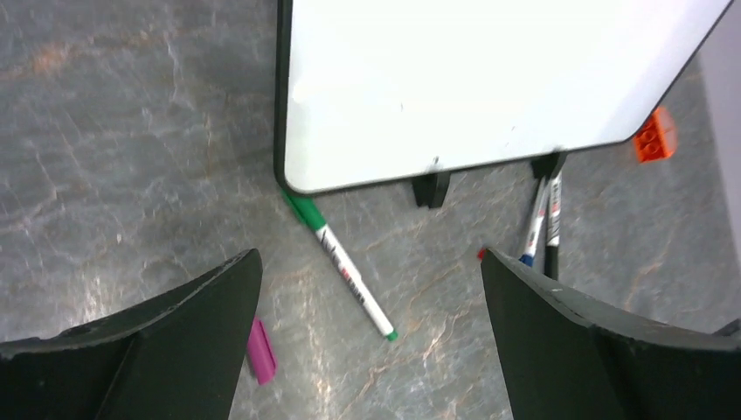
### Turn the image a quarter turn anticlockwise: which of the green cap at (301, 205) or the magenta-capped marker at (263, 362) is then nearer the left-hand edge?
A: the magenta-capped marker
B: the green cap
B: the green cap

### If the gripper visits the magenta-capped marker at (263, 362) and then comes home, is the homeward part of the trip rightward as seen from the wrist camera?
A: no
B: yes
B: yes

